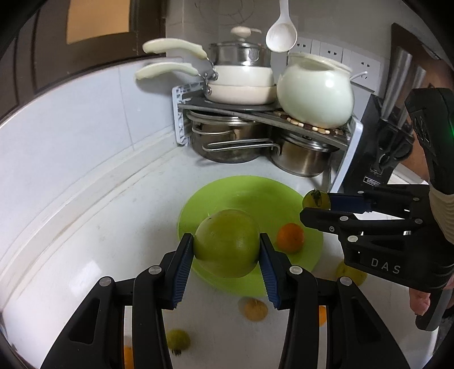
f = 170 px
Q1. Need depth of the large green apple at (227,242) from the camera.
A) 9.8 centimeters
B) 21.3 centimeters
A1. A

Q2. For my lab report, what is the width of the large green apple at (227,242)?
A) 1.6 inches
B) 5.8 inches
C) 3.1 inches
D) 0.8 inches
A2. A

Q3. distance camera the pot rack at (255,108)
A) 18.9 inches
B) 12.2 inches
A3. B

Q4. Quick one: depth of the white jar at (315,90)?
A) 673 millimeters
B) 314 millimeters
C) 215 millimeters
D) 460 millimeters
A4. C

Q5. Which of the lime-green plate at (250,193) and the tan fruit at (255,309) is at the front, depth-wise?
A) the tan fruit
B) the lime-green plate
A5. A

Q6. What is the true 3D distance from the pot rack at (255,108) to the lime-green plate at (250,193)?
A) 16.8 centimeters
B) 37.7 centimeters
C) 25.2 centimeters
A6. A

